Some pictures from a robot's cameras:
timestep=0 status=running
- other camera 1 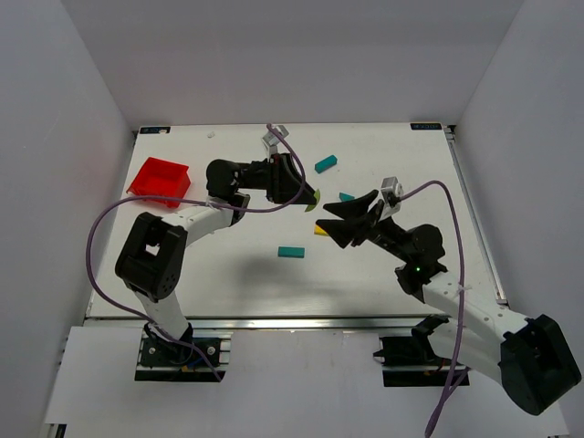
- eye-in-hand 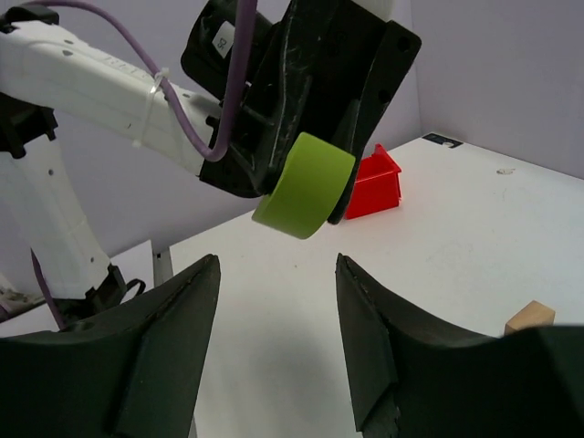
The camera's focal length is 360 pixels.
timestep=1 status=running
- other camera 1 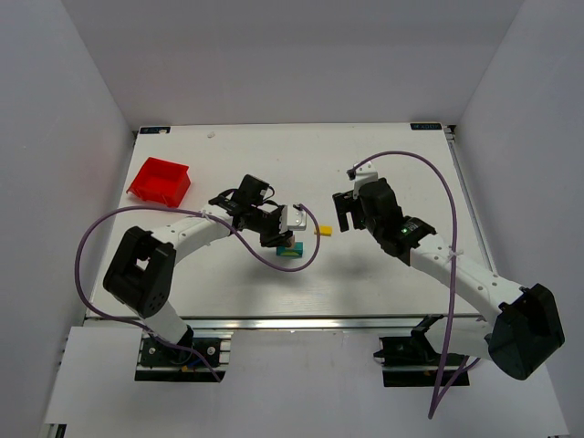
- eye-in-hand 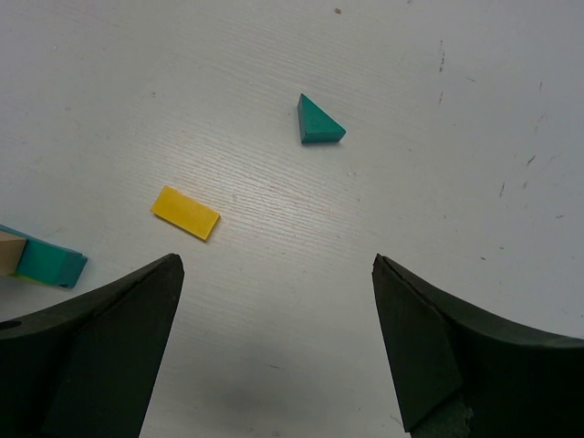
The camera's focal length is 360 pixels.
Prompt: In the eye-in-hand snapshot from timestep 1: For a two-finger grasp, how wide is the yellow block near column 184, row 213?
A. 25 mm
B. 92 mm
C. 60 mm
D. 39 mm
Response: A

